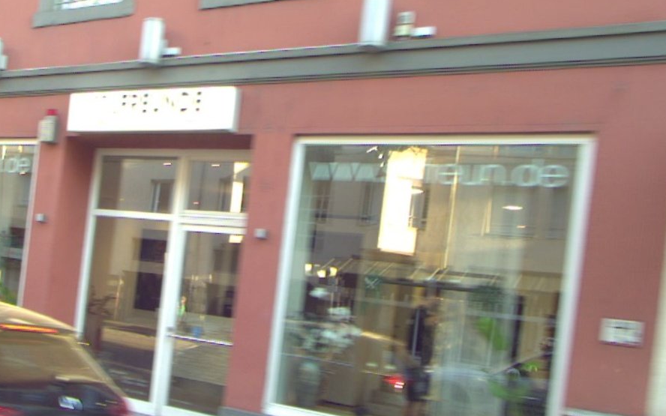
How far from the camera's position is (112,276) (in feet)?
43.3

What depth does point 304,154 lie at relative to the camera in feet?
23.2

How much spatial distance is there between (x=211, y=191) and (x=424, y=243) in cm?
343

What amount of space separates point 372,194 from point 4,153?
4.75 m

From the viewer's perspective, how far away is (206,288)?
12.4 metres

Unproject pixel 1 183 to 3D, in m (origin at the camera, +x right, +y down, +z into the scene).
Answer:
(-4.53, -0.38, 9.66)

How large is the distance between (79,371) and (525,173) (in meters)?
4.18

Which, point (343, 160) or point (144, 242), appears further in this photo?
point (144, 242)

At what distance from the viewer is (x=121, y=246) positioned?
13.3 meters

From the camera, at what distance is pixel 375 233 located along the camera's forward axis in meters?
11.7

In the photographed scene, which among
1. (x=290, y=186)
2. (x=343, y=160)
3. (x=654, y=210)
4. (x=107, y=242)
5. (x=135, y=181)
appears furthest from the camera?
(x=107, y=242)

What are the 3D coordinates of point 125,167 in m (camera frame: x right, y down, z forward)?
(-2.65, -0.52, 9.32)

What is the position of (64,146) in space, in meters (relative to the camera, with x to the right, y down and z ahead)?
(-3.00, -0.70, 8.08)

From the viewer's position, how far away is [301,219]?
7.28m

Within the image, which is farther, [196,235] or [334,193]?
[334,193]

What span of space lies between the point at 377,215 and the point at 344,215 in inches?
23.6

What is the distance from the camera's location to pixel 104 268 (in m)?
13.3

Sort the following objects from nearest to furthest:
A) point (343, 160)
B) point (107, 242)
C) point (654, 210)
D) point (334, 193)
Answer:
point (654, 210), point (343, 160), point (334, 193), point (107, 242)

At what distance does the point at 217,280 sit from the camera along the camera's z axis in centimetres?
1272

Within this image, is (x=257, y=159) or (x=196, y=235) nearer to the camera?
(x=257, y=159)

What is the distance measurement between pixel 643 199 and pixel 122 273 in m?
9.44

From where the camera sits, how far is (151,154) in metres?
8.30

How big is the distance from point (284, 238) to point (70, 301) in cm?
294
